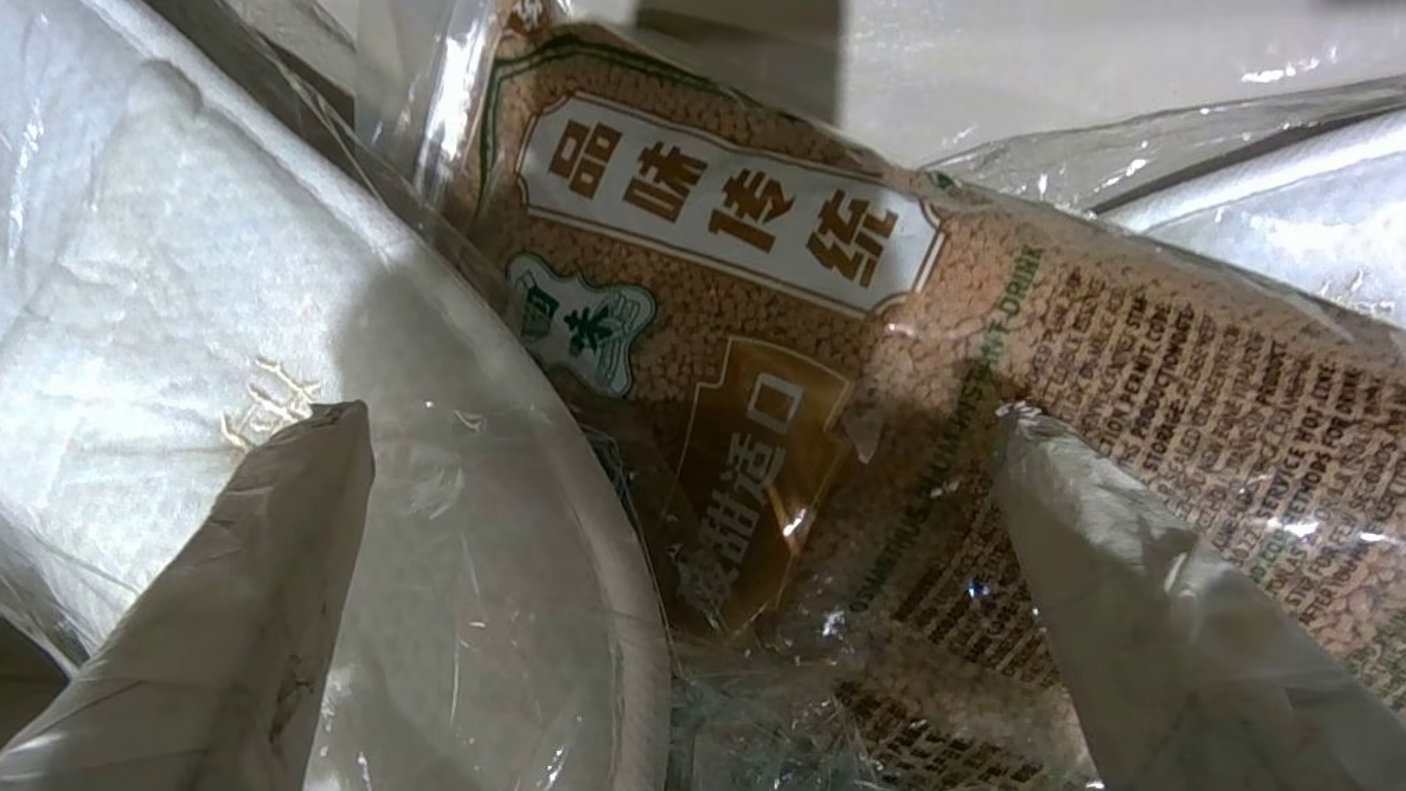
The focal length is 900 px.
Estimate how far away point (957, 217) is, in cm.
15.5
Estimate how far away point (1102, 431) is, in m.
0.145
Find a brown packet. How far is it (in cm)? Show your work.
Pixel: (790, 305)
Edge pixels: (873, 739), (1072, 219)
Apparent size = sqrt((1072 - 873)^2 + (739 - 219)^2) = 557 px
Real size: about 9.9 cm
Depth = focal length * real size / apparent size = 900 * 9.9 / 557 = 16.0 cm
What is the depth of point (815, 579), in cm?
16.2
